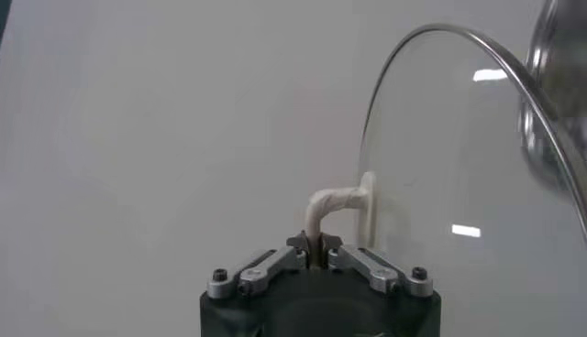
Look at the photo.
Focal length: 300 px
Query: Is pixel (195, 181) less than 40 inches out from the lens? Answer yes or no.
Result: Yes.
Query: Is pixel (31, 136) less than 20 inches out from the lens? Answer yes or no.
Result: No.
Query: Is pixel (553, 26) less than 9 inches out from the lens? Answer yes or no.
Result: No.
